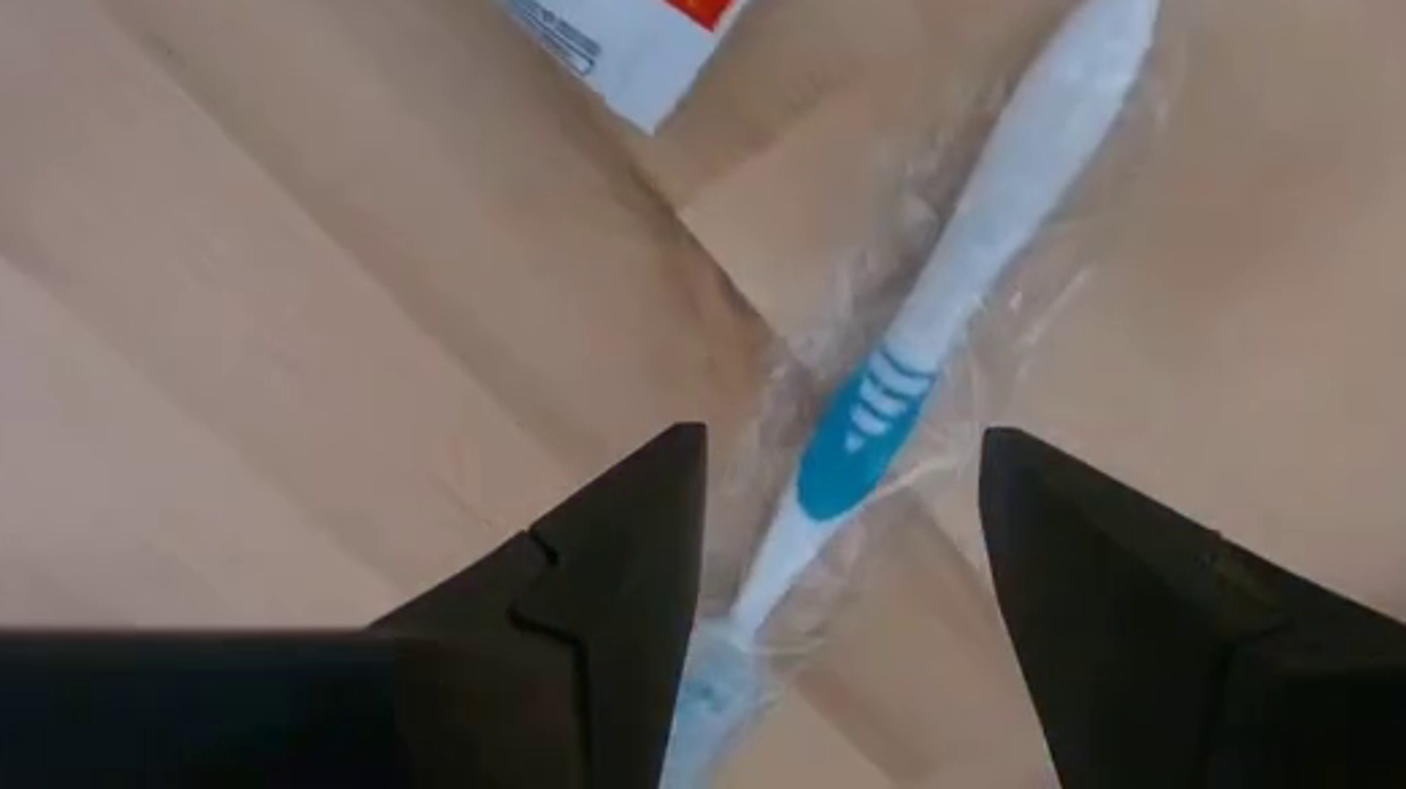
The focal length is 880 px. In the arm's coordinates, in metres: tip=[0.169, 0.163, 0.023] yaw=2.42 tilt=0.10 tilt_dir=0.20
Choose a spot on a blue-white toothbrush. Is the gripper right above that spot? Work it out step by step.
Blue-white toothbrush: at (958, 279)
Spot straight below the gripper: (856, 325)
Error right in the picture ≈ 0.015 m
Error up in the picture ≈ 0.010 m
Picture right, in the arm's axes = (cos(yaw), sin(yaw)) = (cos(2.42), sin(2.42)) = (-0.751, 0.661)
Picture up, in the arm's axes = (-sin(yaw), cos(yaw)) = (-0.661, -0.751)
Move = error right × picture right + error up × picture up = 0.015 × (-0.751, 0.661) + 0.010 × (-0.661, -0.751) = (-0.018, 0.002) m
New position = tip + move = (0.169, 0.163) + (-0.018, 0.002) = (0.151, 0.165) m
Length of the move = √((-0.018)² + 0.002²) = 0.018 m
Lined up (within 0.02 m)? 0.018 < 0.02, so yes
